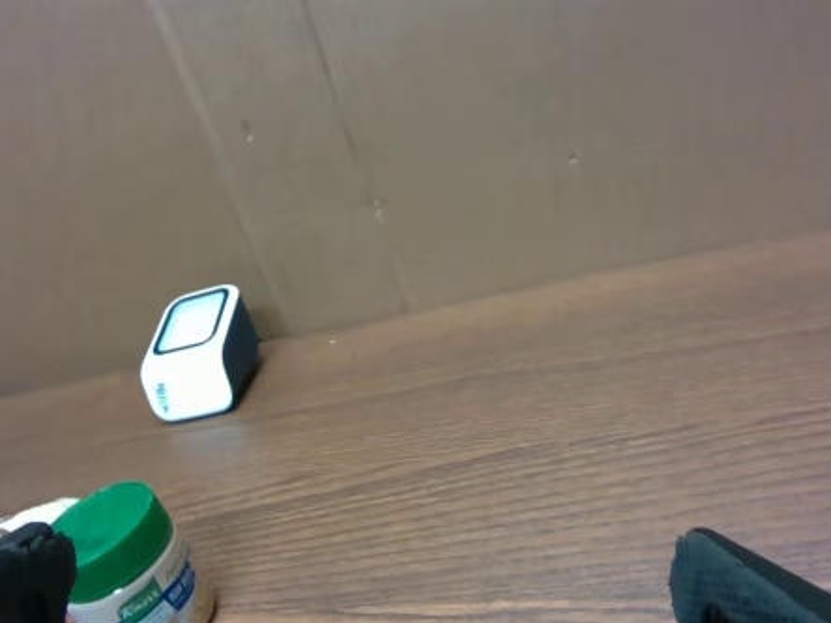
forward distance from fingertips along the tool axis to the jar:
15.0 centimeters.
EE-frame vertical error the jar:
17.9 centimeters down.
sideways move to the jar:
12.4 centimeters to the left.
